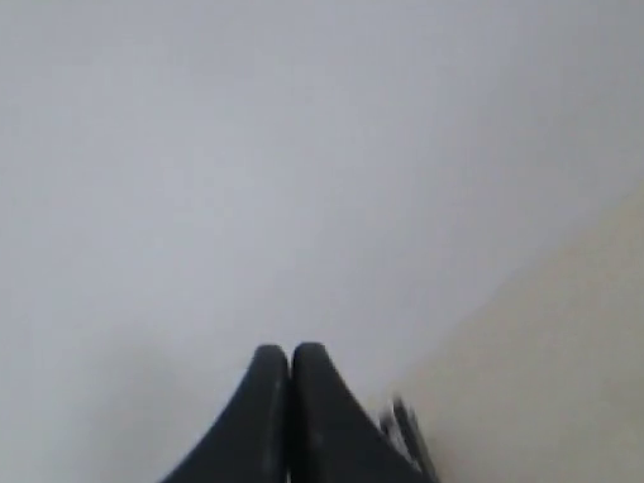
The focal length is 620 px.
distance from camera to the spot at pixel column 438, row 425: 23.1 inches.
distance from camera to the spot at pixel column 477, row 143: 25.8 inches.
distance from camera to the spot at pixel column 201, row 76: 24.4 inches.
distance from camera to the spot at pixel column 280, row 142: 25.3 inches.
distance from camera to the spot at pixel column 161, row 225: 26.0 inches.
